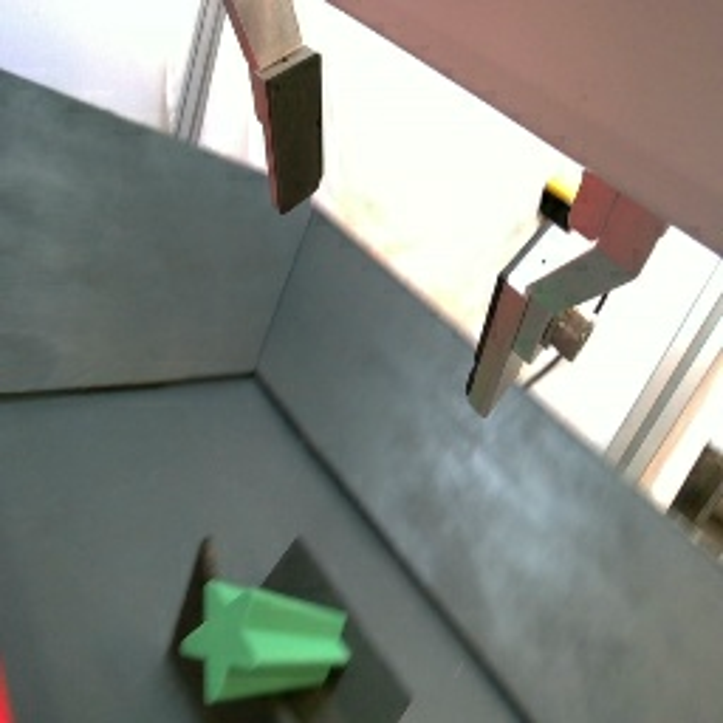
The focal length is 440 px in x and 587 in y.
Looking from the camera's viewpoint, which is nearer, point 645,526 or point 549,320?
point 549,320

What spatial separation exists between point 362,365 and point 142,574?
11.71 inches

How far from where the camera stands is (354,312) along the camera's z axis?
1.861 ft

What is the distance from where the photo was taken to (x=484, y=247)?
0.606m

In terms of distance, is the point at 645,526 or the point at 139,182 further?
the point at 139,182

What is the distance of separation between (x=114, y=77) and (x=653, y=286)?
3.252 ft

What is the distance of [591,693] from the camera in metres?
0.370

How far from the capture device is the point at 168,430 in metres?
0.417

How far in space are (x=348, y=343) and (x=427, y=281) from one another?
0.172 metres

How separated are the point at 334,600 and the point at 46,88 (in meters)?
0.415

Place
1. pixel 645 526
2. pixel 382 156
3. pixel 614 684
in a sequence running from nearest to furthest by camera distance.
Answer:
pixel 614 684
pixel 645 526
pixel 382 156

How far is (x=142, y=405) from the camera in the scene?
42.4 centimetres

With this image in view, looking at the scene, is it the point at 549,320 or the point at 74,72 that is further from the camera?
the point at 74,72

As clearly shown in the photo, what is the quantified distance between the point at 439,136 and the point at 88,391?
0.506 meters

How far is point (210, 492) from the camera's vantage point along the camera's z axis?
38.9 centimetres

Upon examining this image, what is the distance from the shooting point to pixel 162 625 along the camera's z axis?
0.944 ft

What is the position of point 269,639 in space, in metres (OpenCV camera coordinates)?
(-0.038, 0.094, 0.199)

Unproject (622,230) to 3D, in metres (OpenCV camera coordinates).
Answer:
(0.050, -0.019, 0.082)

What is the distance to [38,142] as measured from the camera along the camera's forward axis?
15.02 inches

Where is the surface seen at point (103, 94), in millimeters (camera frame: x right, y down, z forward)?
(-505, -410, 885)

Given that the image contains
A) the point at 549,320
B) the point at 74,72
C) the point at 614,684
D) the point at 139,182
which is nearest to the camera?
the point at 549,320

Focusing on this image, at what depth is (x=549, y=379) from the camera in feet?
1.885

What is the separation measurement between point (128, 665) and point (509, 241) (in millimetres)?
541
